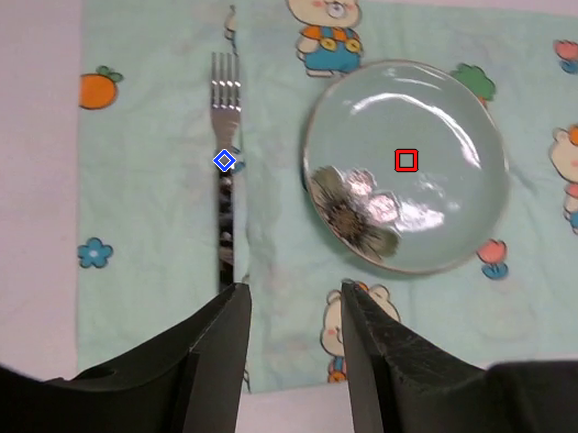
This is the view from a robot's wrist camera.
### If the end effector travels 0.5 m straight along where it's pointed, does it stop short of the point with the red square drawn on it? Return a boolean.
False

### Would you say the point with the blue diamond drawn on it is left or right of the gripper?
Left

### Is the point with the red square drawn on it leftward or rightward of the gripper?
Right

